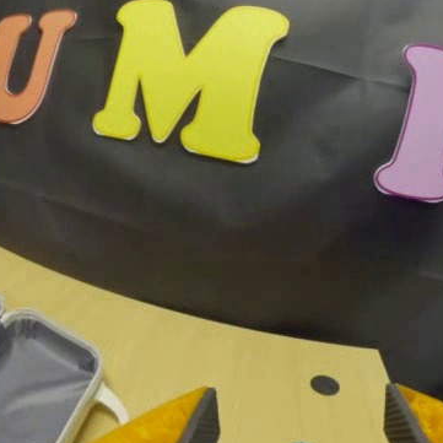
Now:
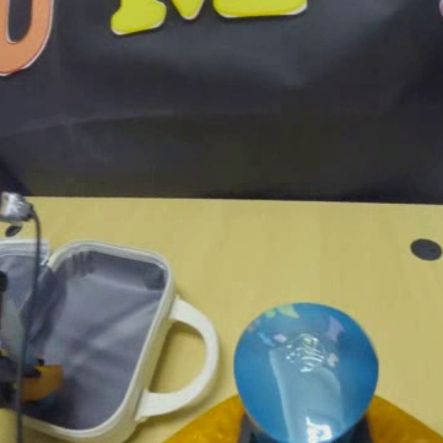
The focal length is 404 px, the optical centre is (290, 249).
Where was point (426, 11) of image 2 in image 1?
[360, 179]
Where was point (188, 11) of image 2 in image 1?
[158, 135]
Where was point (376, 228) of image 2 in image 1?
[283, 359]
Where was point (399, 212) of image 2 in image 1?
[307, 348]
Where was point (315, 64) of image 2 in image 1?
[257, 208]
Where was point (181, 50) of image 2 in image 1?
[145, 168]
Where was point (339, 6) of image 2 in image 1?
[285, 163]
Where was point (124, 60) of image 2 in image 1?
[97, 158]
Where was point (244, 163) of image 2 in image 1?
[178, 283]
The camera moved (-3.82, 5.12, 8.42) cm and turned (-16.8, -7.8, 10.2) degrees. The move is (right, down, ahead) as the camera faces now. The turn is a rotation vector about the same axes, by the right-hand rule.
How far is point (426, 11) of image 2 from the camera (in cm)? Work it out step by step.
Same point in image 1: (360, 179)
Lens distortion: too large to triangulate
Estimated depth ≈ 51.2 cm
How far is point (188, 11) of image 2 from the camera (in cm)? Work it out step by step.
Same point in image 1: (158, 135)
Lens distortion: too large to triangulate
Estimated depth ≈ 54.5 cm
